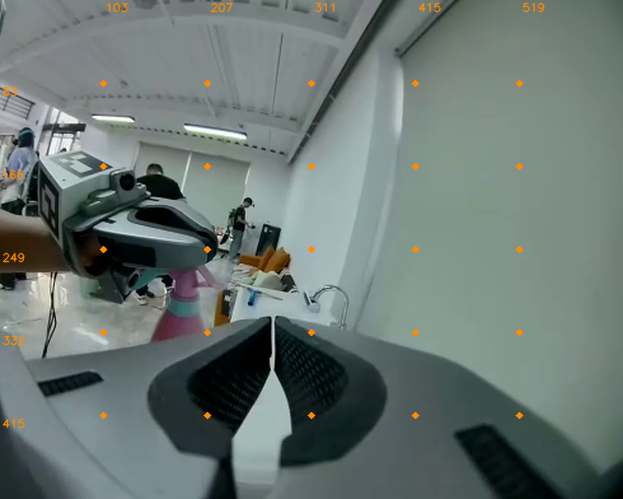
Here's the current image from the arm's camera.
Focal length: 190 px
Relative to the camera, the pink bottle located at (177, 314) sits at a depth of 0.158m.
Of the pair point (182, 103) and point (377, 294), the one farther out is point (182, 103).
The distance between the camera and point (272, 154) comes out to 3.788m.
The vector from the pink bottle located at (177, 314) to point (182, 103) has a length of 3.481m.
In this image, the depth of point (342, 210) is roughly 1.157m.
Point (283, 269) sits 2.285m from the camera.
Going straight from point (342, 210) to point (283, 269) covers 1.332m.
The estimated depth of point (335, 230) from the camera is 1.218m.
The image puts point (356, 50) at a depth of 1.124m.
